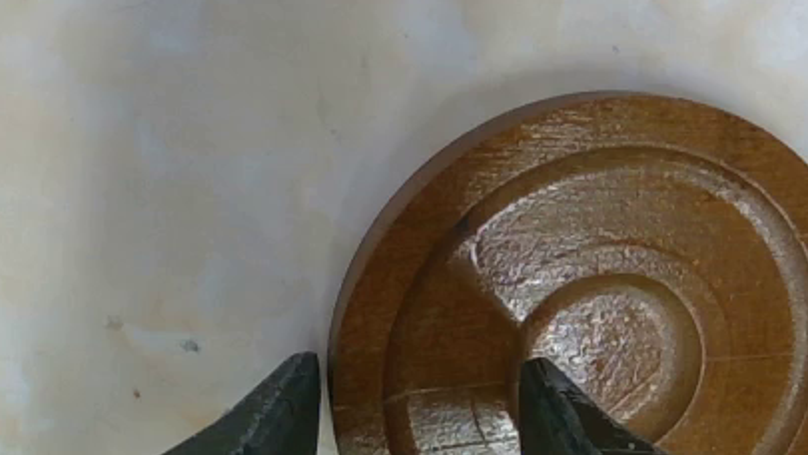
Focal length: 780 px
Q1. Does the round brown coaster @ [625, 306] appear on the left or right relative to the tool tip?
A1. Right.

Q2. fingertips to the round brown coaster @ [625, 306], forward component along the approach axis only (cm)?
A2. 1.1 centimetres.

